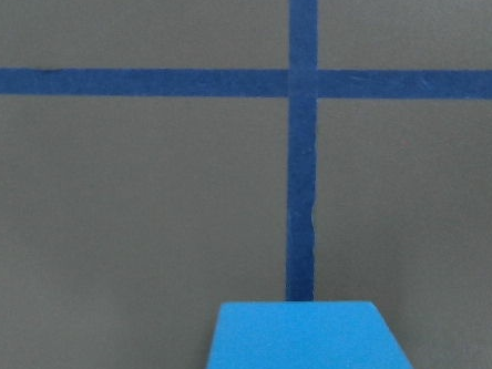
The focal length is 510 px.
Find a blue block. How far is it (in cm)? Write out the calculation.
Pixel: (276, 351)
Edges: (211, 351), (402, 351)
Apparent size = 402 - 211 = 191 px
Real size ~ 4.5 cm
Depth = focal length * real size / apparent size = 510 * 4.5 / 191 = 12.0 cm
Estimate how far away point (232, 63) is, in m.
0.184
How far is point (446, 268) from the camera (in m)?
0.175
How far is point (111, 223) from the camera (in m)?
0.187
